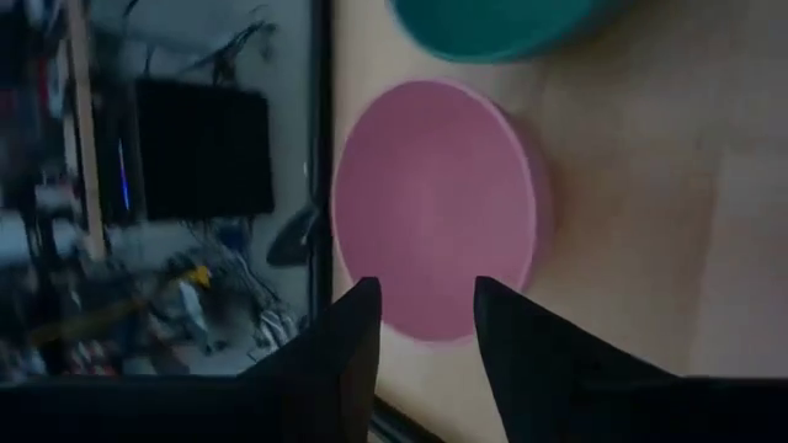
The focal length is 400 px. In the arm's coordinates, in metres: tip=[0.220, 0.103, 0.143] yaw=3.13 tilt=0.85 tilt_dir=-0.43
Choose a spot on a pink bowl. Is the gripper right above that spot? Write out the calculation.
Pink bowl: at (431, 203)
Going straight down, the gripper lands at: (621, 252)
Error right in the picture ~ -0.117 m
Error up in the picture ~ 0.028 m
Picture right, in the arm's axes = (cos(yaw), sin(yaw)) = (cos(3.13), sin(3.13)) = (-1.000, 0.012)
Picture up, in the arm's axes = (-sin(yaw), cos(yaw)) = (-0.012, -1.000)
Move = error right * picture right + error up * picture up = -0.117 * (-1.000, 0.012) + 0.028 * (-0.012, -1.000) = (0.117, -0.029) m
Goal = tip + move = (0.220, 0.103) + (0.117, -0.029) = (0.337, 0.074) m
Distance to move = sqrt(0.117**2 + (-0.029)**2) = 0.121 m
Lined up (within 0.02 m)? 0.121 >= 0.02, so no
